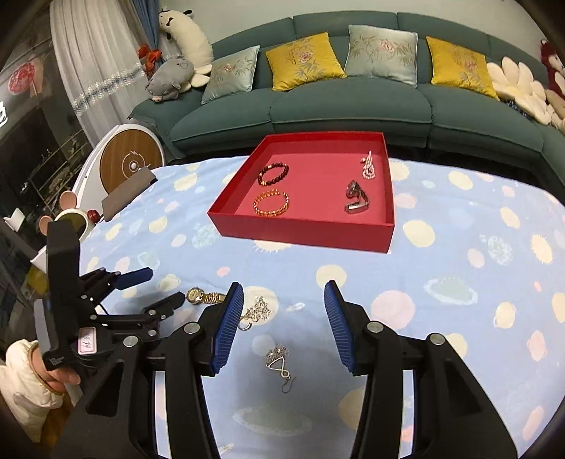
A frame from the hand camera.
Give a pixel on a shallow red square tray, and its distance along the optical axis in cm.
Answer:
x=300, y=231, 25.8 cm
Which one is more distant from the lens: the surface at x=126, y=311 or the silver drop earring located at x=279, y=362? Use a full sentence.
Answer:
Of the surface at x=126, y=311 and the silver drop earring located at x=279, y=362, the more remote from the camera is the surface at x=126, y=311.
